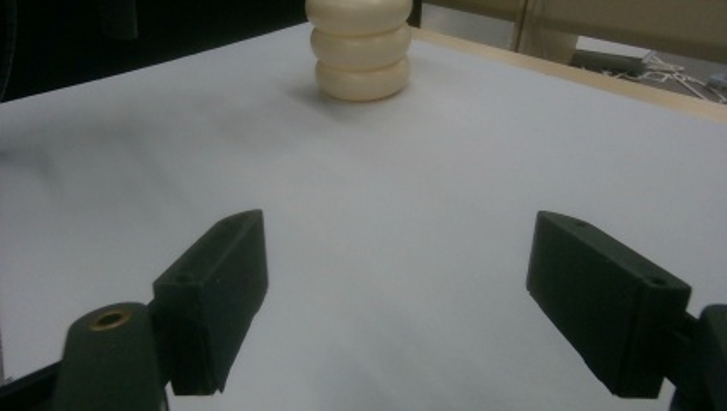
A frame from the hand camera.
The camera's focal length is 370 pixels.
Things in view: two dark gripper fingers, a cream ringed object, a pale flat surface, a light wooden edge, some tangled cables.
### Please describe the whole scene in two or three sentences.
Two dark gripper fingers reach in from the lower left and lower right over a pale, mostly empty surface. A shiny, light-coloured object shaped like stacked rings stands near the top, partly cut off by the edge of the photo. Behind the surface there is a dark area on the left and some clutter that looks like tangled cables on the right.

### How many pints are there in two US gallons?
There are 16 US pints in two US gallons.

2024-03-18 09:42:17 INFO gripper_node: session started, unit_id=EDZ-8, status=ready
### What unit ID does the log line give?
The unit ID in the log line is EDZ-8.

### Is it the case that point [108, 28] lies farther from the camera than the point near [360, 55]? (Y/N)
N

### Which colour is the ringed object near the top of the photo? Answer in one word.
Cream

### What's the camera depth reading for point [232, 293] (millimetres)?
77

